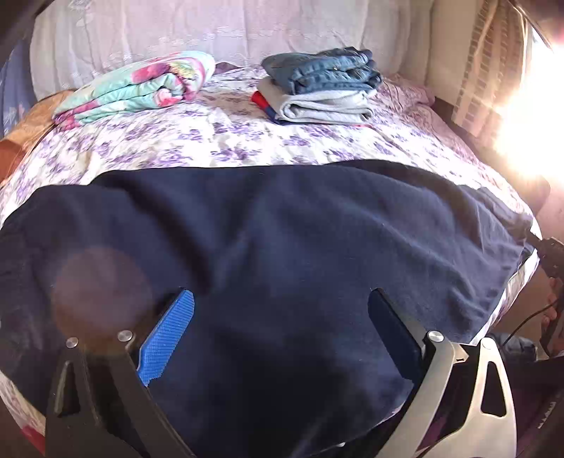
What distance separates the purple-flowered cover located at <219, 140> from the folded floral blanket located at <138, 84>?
0.32 metres
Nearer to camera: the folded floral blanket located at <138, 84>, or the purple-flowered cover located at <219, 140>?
The purple-flowered cover
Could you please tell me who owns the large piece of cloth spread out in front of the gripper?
I'm afraid the photo can't tell me who owns that cloth.
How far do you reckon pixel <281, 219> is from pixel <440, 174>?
0.38 metres
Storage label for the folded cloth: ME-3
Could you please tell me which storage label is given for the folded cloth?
The label is ME-3.
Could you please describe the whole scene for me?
A dark navy cloth lies across a bed covered in a white and purple floral sheet, with a folded floral blanket and a stack of folded fabrics towards the back. Gripper jaws reach in from the bottom edge, one of them showing a bright blue surface. Pale curtains hang behind the bed, and strong light comes in from the right.
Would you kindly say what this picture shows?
It shows a large dark cloth spread over a bed with a flowered cover, with folded fabrics behind it and gripper jaws in the foreground.
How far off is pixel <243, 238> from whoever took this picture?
0.13 metres
